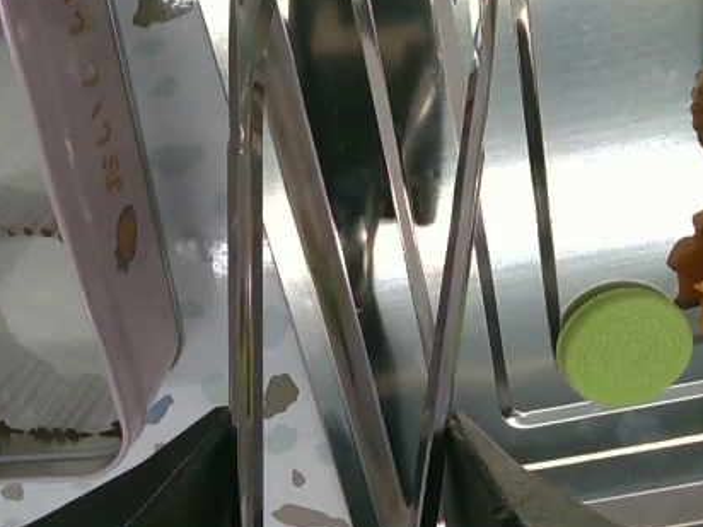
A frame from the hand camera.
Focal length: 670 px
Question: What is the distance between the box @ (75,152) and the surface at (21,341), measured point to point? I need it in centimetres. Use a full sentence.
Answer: The distance separating the box @ (75,152) and the surface at (21,341) is roughly 9.4 cm.

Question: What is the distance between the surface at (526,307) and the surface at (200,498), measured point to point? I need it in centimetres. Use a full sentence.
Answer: The distance separating the surface at (526,307) and the surface at (200,498) is roughly 14.8 cm.

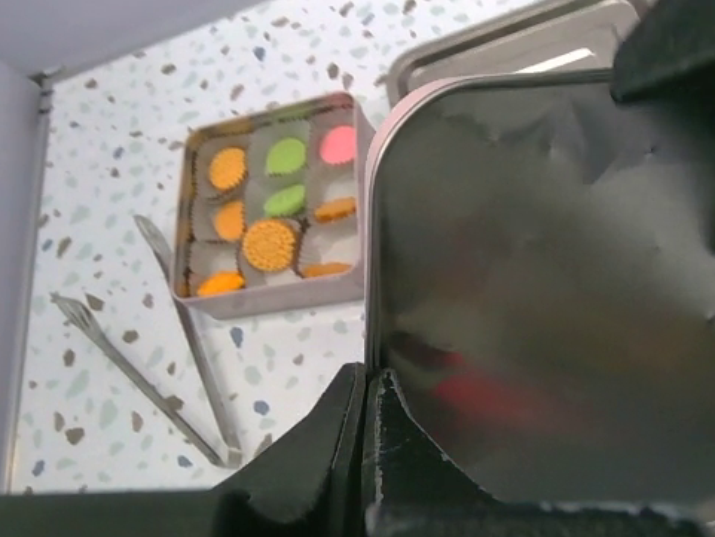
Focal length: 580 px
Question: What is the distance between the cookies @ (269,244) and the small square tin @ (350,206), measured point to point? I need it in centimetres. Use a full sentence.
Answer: The distance separating the cookies @ (269,244) and the small square tin @ (350,206) is roughly 8.1 cm.

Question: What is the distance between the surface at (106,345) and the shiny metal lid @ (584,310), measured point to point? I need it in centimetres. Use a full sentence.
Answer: The distance separating the surface at (106,345) and the shiny metal lid @ (584,310) is roughly 54.2 cm.

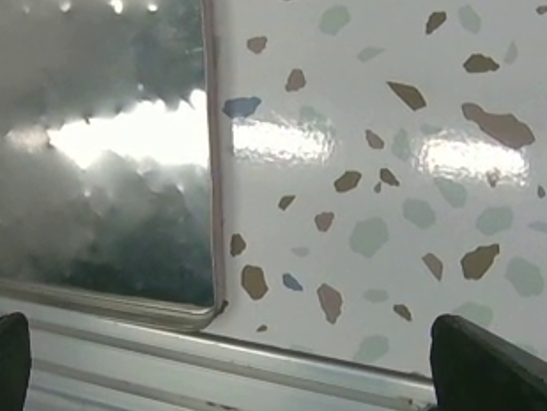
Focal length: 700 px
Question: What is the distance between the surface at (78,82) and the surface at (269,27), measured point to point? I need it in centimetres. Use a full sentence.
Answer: The distance separating the surface at (78,82) and the surface at (269,27) is roughly 11.0 cm.

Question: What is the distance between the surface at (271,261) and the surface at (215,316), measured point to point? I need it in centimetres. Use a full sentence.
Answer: The distance separating the surface at (271,261) and the surface at (215,316) is roughly 4.6 cm.

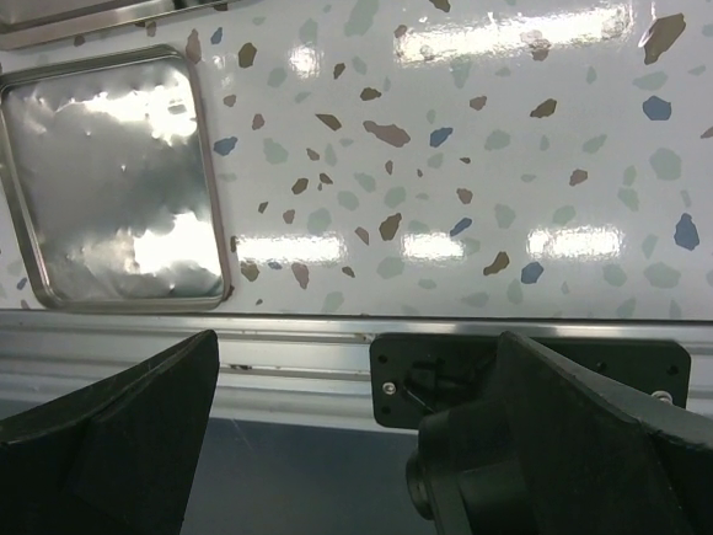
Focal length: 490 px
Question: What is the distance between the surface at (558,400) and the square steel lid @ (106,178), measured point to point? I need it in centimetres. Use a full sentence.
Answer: The distance separating the surface at (558,400) and the square steel lid @ (106,178) is roughly 37.1 cm.

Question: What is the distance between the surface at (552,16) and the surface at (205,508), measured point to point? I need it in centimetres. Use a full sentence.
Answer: The distance separating the surface at (552,16) and the surface at (205,508) is roughly 45.9 cm.

